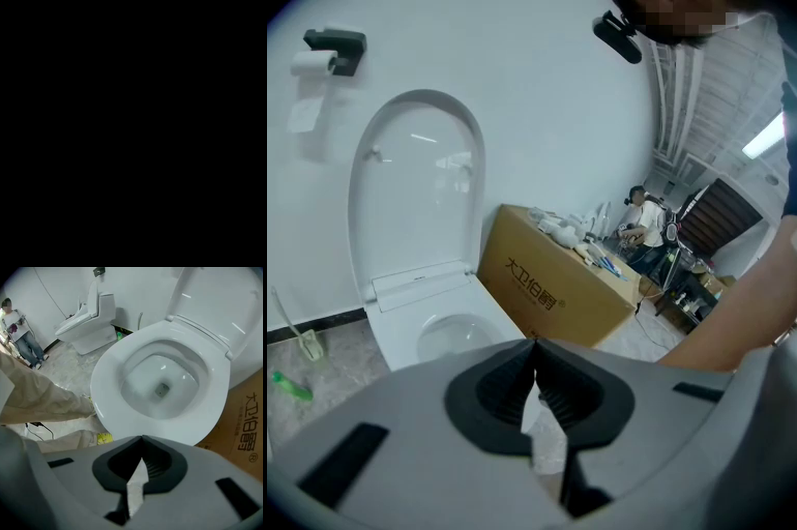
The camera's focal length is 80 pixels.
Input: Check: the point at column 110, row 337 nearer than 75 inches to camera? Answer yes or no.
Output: yes
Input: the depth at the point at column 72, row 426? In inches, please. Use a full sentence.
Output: From the lens, the point at column 72, row 426 is about 22.0 inches away.
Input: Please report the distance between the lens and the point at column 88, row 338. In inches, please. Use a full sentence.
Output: The range from the camera to the point at column 88, row 338 is 28.9 inches.
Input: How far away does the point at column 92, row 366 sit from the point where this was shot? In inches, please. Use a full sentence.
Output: The camera depth at the point at column 92, row 366 is 30.7 inches.
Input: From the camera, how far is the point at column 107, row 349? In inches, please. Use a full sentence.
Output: From where the picture was taken, the point at column 107, row 349 is about 34.2 inches away.
